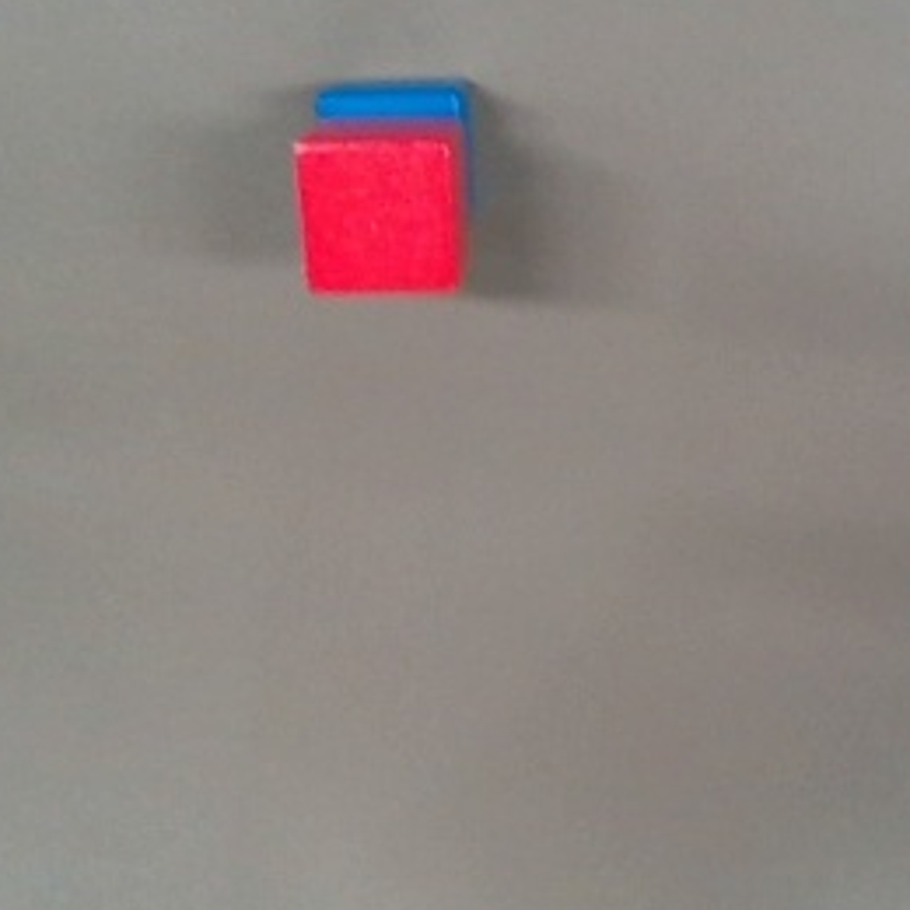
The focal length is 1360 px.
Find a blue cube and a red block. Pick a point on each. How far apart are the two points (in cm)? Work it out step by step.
Blue cube: at (393, 103), depth: about 46.2 cm
Red block: at (379, 211), depth: about 42.7 cm
Difference across the image: about 4.4 cm
Depth difference = 46.2 - 42.7 = 3.5 cm
Total distance = sqrt(difference across the image^2 + depth difference^2) = sqrt(4.4^2 + 3.5^2) = 5.6 cm
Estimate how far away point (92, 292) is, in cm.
53.3
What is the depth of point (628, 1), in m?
0.50
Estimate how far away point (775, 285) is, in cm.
53.7
